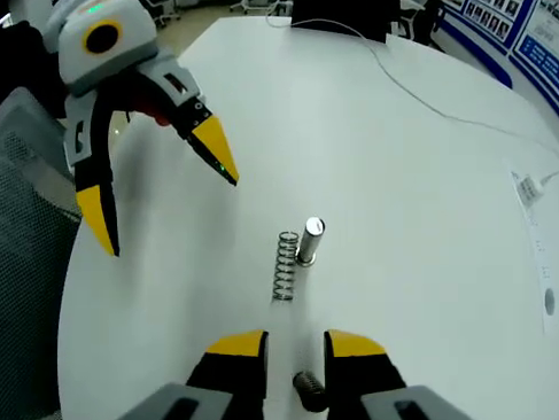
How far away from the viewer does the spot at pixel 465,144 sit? 11 in, roughly.
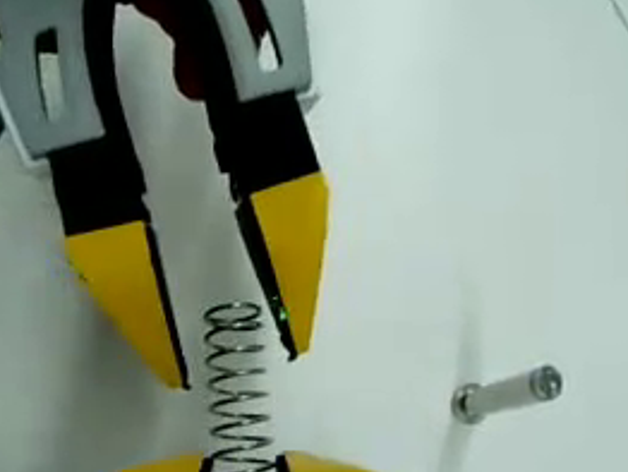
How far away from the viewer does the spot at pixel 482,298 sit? 9 in, roughly.
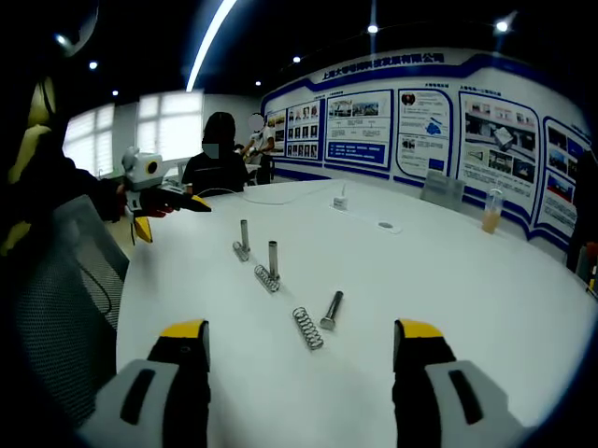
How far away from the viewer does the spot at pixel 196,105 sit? 129 in, roughly.
